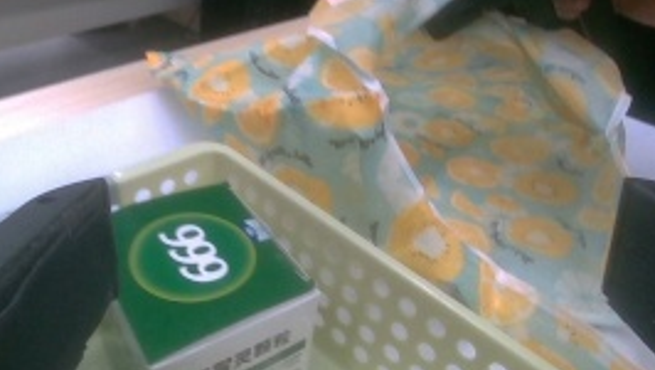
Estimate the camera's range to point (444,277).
Around 31.8cm.

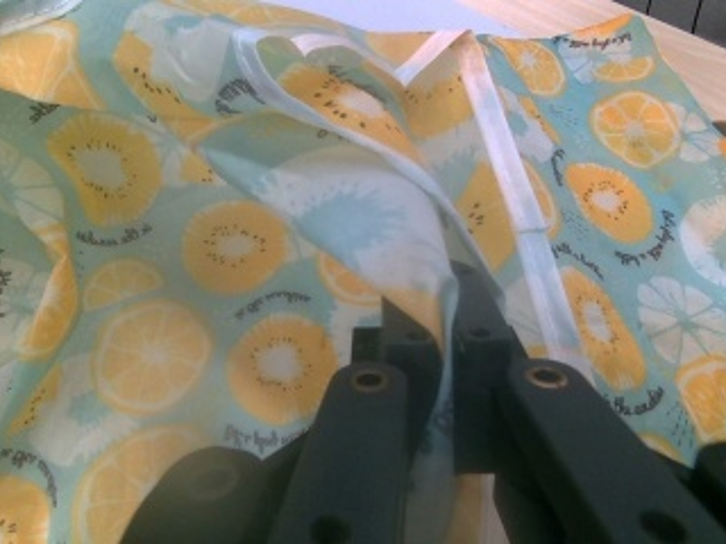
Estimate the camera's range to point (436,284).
Around 10.1cm.

